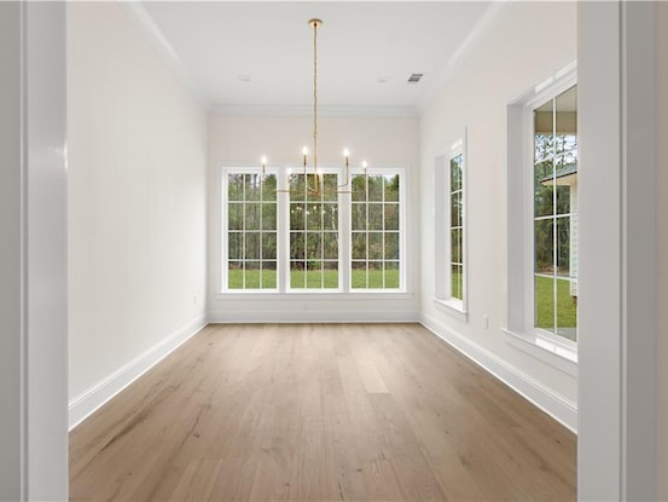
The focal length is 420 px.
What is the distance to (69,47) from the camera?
2.47 metres

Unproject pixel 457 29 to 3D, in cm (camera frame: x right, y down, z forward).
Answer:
(113, -204, 395)

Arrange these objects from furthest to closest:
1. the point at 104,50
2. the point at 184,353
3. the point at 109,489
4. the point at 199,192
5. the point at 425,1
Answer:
the point at 199,192
the point at 184,353
the point at 425,1
the point at 104,50
the point at 109,489

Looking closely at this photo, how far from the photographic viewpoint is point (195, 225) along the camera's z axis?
5.34 meters

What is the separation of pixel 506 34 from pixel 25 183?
3.66 meters

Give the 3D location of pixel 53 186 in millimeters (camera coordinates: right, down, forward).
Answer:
(-741, -169, 1092)

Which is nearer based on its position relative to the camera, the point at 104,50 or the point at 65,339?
the point at 65,339

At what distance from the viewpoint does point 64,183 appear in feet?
3.79

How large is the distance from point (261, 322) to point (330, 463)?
4.06 metres

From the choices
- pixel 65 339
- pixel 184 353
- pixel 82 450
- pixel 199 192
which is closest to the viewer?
pixel 65 339

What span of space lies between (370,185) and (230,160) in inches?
81.5

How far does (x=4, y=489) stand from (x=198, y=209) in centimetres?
477

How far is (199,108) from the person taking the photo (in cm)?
552

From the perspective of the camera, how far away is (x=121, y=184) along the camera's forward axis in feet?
10.5

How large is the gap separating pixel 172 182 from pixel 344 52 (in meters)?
2.25

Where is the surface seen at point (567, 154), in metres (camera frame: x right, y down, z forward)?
(1.60, -0.66, 2.98)

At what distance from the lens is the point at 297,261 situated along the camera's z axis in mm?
6202

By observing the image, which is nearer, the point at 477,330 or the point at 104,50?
the point at 104,50

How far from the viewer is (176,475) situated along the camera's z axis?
1.92 metres

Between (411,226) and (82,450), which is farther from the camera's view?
(411,226)

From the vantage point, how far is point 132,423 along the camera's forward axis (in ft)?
8.26

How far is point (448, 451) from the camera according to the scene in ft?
7.24

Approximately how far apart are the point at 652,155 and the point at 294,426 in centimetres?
216
